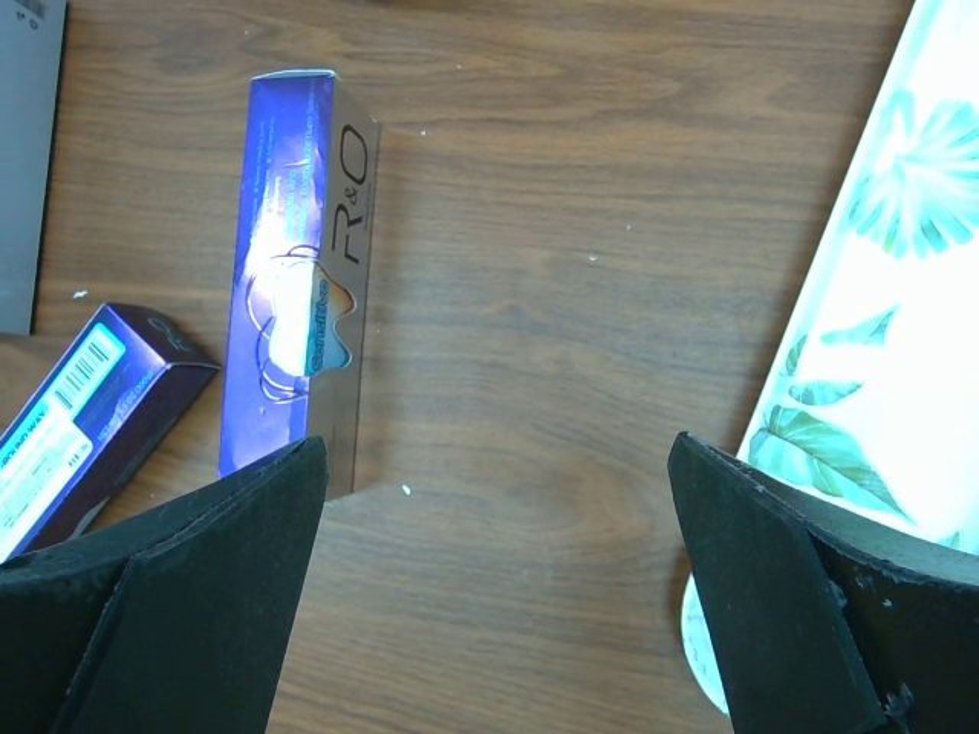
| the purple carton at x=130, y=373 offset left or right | 16.7 centimetres to the left |
